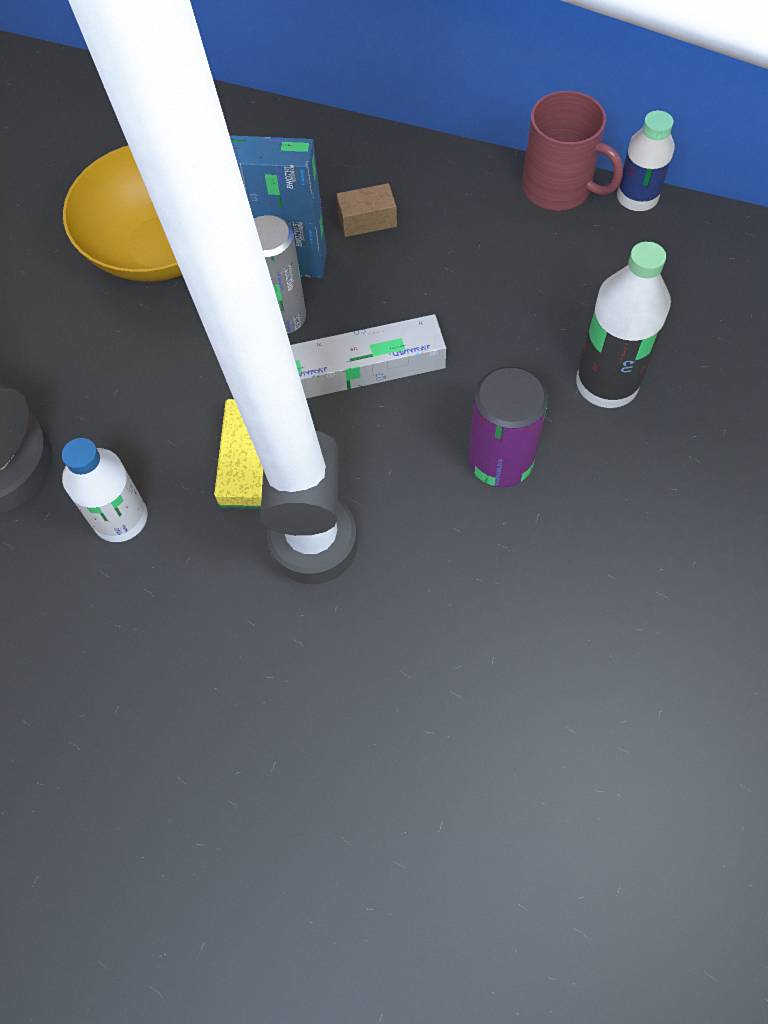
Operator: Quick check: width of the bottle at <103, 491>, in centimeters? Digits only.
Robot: 5.3
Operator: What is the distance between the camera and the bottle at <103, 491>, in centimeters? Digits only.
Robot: 86.2
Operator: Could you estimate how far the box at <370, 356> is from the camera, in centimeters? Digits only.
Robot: 98.8
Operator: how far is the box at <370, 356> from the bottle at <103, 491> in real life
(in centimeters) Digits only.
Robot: 30.5
